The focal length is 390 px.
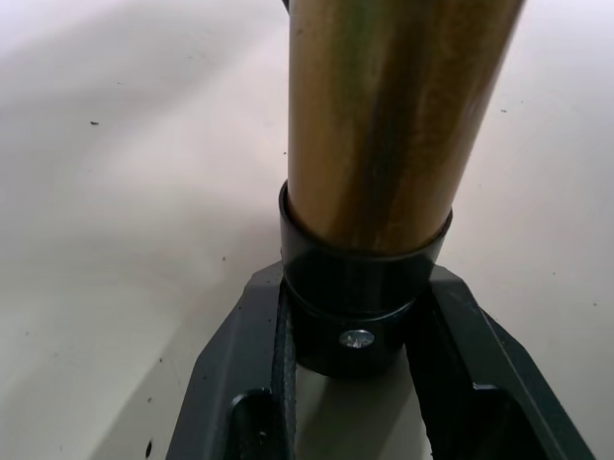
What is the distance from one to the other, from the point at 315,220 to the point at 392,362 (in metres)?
0.04

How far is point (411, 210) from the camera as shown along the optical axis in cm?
5.7

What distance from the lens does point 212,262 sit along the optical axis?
10.9cm

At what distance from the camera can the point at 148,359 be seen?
0.09 meters

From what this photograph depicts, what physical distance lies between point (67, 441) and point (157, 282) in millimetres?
40

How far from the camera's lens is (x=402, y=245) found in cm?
6.0

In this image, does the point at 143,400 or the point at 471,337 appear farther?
the point at 143,400

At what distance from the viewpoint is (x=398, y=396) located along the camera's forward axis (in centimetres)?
8.9

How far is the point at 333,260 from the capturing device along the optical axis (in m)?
0.06

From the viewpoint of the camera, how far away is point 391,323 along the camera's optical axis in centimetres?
7.3

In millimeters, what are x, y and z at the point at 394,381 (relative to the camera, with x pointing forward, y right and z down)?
(90, 20, 35)

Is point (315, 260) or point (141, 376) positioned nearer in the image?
point (315, 260)

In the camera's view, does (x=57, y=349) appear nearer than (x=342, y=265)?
No

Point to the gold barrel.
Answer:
(387, 122)

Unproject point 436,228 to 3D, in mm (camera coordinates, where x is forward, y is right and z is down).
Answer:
(62, 21, 0)

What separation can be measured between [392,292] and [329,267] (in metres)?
0.01

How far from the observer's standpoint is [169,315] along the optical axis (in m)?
0.10

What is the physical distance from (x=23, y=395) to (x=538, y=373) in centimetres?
10.6
